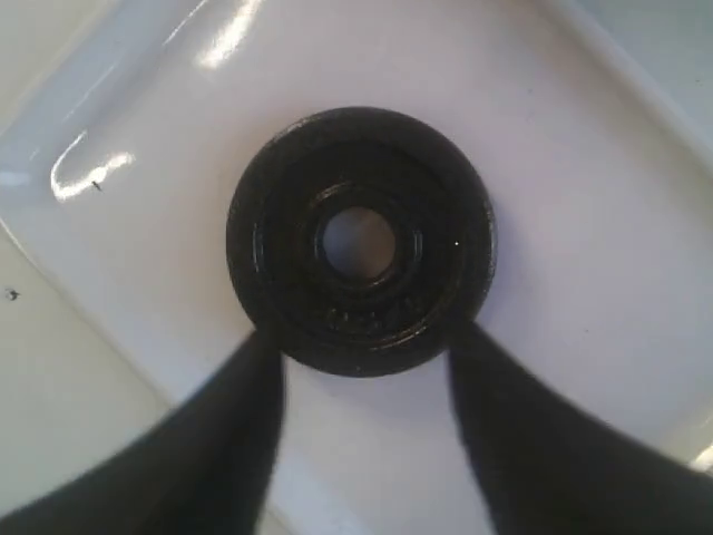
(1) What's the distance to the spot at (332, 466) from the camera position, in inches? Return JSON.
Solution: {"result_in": 7.8}
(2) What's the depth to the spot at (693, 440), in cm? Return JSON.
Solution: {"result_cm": 17.9}
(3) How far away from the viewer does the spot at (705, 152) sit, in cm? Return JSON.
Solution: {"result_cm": 18.1}
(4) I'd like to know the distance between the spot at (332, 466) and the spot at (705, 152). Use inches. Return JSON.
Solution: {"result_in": 6.5}
